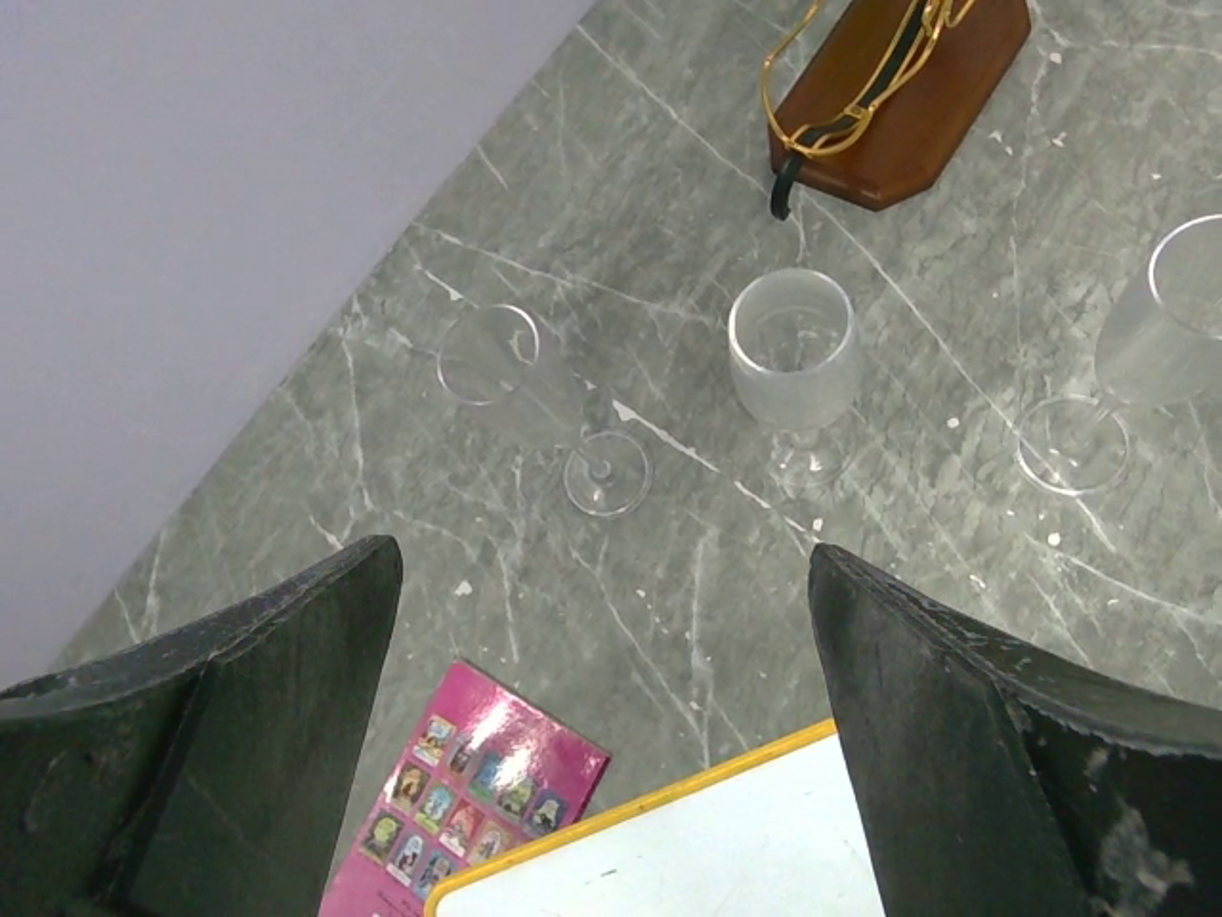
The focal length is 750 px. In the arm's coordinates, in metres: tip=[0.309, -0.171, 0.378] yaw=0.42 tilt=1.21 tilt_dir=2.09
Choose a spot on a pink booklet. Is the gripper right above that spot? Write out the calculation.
Pink booklet: pixel (489, 774)
Spot straight below the gripper: (770, 669)
Error right in the image ≈ -0.190 m
Error up in the image ≈ -0.068 m
Image right, in the arm's axes = (cos(yaw), sin(yaw)) = (cos(0.42), sin(0.42)) = (0.913, 0.408)
Image up, in the arm's axes = (-sin(yaw), cos(yaw)) = (-0.408, 0.913)
Move = error right × image right + error up × image up = -0.190 × (0.913, 0.408) + (-0.068) × (-0.408, 0.913) = (-0.146, -0.140) m
Goal = tip + move = (0.309, -0.171) + (-0.146, -0.140) = (0.163, -0.311) m
Length of the move = √((-0.146)² + (-0.140)²) = 0.202 m
Lined up (within 0.02 m)? 0.202 ≥ 0.02, so no
